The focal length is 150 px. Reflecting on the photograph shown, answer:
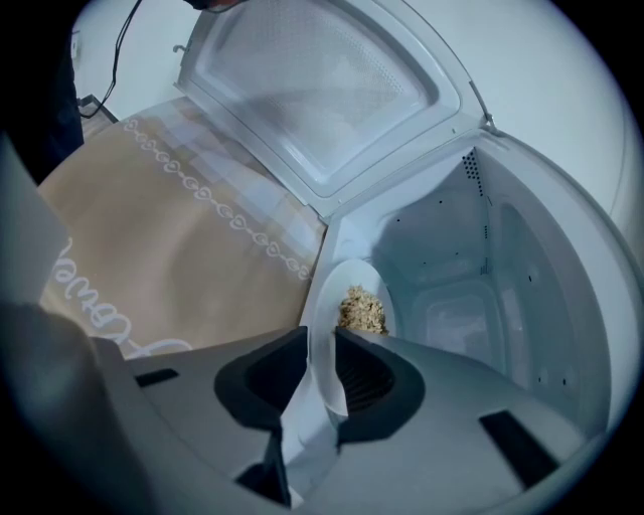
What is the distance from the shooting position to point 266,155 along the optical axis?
0.601ft

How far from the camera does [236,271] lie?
13.9 centimetres

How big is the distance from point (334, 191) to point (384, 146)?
0.279ft

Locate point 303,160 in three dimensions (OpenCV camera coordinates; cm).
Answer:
(-2.5, -12.6, 18.3)

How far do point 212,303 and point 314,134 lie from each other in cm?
21.4

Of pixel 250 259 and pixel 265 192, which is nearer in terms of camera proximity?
pixel 250 259

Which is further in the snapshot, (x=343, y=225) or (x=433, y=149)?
(x=343, y=225)

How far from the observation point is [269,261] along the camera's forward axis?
0.165m

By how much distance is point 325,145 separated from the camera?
163 millimetres

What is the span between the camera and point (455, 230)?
18.8cm

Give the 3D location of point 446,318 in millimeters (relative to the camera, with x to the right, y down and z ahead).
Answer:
(267, 137, 261)

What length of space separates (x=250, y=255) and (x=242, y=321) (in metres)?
0.067

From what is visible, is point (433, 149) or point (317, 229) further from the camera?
point (317, 229)

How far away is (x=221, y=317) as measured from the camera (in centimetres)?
11.8

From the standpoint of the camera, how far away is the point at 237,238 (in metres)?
0.148

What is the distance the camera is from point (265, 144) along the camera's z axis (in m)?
0.172

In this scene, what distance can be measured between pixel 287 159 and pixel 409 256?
0.846ft

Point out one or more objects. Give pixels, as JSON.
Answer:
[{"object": "food", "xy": [361, 310]}]
